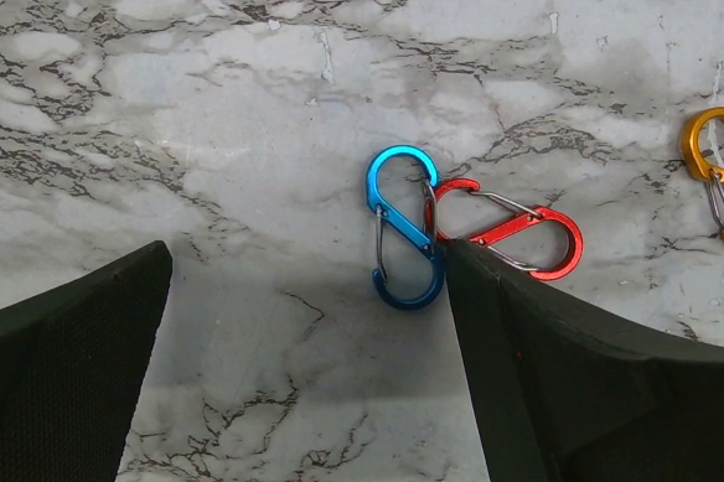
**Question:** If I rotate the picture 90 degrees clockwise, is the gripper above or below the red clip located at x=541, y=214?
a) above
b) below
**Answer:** a

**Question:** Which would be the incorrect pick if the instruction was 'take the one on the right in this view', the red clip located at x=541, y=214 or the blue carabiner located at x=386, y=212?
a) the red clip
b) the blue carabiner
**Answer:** b

